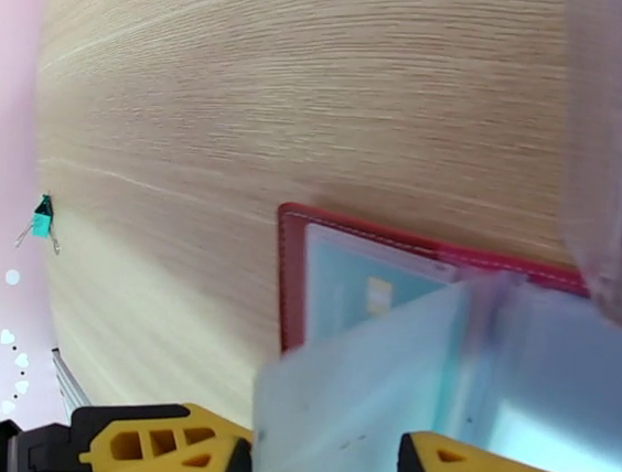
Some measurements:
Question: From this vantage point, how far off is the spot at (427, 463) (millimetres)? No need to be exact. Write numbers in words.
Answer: seventy-five millimetres

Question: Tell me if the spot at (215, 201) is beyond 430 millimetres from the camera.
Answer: no

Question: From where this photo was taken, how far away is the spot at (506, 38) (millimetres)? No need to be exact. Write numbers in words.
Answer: ninety-seven millimetres

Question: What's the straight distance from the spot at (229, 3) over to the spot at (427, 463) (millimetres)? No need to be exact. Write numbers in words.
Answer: one hundred seventy-three millimetres

